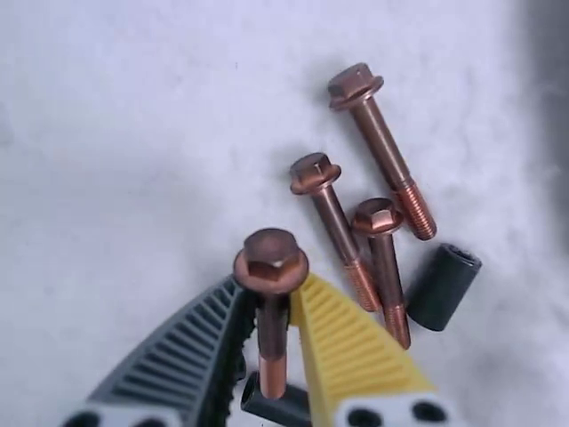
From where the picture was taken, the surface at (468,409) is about 20.3 cm away.
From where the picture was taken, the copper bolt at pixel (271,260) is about 10.7 cm away.
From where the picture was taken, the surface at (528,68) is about 15.6 cm away.
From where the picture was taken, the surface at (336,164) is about 16.8 cm away.
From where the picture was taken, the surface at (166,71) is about 15.9 cm away.
